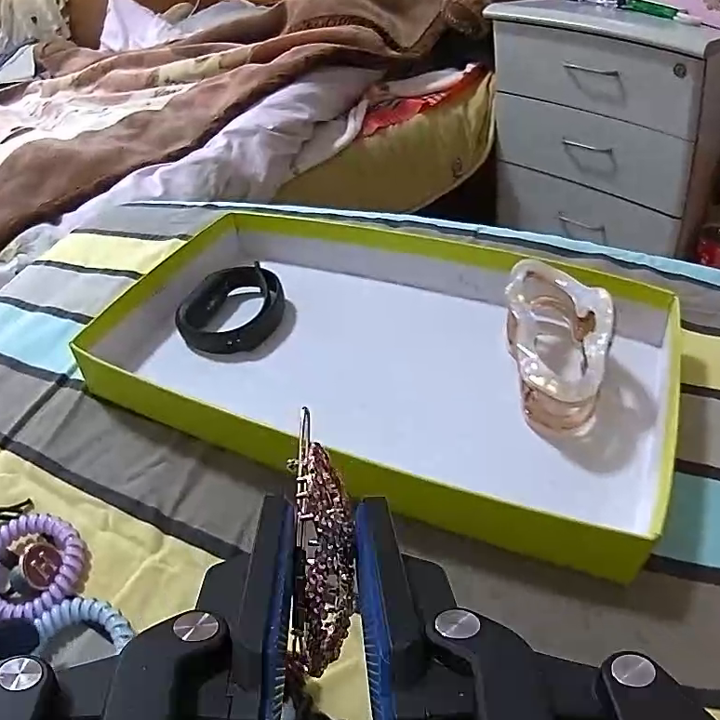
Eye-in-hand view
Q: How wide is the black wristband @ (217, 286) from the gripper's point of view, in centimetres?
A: It's about 6.0 cm across.
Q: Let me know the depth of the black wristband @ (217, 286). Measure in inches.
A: That's 12.9 in.
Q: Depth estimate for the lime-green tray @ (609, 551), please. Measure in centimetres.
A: Approximately 17.0 cm.
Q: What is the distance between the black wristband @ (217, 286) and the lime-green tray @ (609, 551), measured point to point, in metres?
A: ~0.249 m
